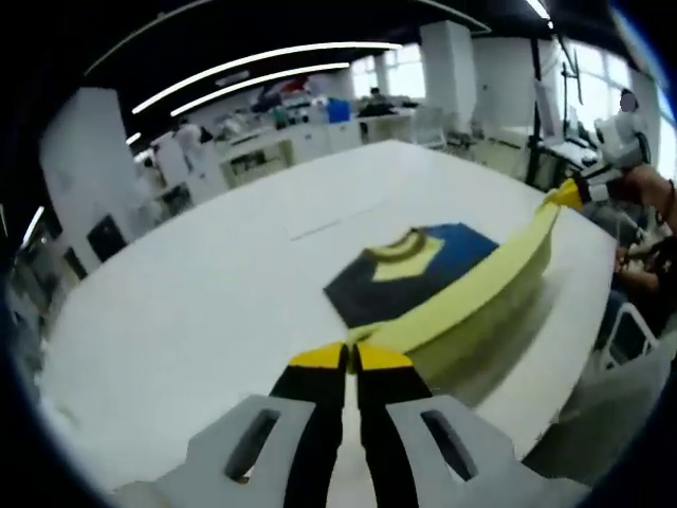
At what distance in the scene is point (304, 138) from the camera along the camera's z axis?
2.10 m

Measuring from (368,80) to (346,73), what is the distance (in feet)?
2.84

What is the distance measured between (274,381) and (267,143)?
2293mm

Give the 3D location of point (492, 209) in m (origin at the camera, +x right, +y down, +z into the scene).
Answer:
(0.370, -0.100, 0.481)

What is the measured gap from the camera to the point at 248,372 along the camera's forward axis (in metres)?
0.26

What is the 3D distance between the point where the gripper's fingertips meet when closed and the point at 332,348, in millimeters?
21

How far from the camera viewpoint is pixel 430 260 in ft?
1.23

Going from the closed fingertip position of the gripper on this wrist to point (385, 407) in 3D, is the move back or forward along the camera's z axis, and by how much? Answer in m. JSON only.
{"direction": "back", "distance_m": 0.064}

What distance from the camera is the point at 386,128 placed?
3053 millimetres

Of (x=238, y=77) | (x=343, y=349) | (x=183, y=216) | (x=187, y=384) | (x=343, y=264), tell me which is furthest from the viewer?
(x=238, y=77)

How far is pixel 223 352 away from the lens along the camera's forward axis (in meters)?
0.29

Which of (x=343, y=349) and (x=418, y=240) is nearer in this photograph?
(x=343, y=349)

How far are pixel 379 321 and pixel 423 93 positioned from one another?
5429 millimetres

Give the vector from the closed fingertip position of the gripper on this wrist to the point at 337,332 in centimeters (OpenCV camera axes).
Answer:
(-1.0, 6.8, 17.7)

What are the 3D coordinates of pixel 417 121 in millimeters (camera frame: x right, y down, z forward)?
(779, -1411, 2125)

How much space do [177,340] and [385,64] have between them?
6.47 m

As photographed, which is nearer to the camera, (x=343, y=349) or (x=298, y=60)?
(x=343, y=349)

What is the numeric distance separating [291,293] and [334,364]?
0.30 meters

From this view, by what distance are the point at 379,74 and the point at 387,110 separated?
3629 millimetres

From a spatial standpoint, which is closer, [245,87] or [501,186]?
[501,186]

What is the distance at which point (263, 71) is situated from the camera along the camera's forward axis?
4.37m

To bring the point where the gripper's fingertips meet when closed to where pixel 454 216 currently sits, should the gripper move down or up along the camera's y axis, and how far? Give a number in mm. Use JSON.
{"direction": "up", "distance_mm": 125}

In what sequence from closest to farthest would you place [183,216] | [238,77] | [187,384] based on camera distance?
1. [187,384]
2. [183,216]
3. [238,77]

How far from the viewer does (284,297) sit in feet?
1.21

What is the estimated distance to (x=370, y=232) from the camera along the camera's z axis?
47.7 centimetres

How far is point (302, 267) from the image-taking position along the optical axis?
0.42 metres

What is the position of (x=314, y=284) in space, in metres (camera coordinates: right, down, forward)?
(-0.056, 0.062, 0.384)
